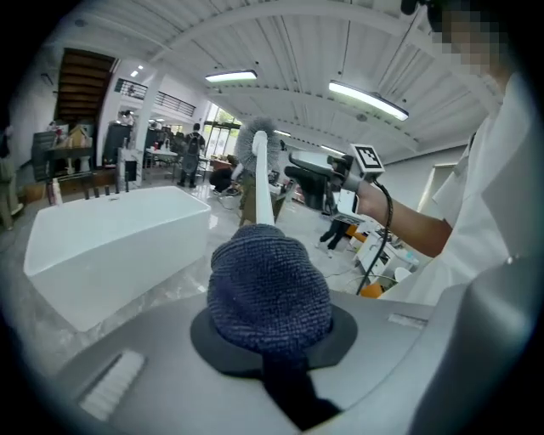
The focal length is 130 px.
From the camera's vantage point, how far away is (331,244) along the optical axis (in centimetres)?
244.2

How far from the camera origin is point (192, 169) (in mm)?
2655

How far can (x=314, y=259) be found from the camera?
2.02 m

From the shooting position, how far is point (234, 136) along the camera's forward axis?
16.413 feet

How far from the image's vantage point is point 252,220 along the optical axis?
6.311ft

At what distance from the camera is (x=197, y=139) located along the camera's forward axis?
240.5 centimetres

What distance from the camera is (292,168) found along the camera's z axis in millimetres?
249
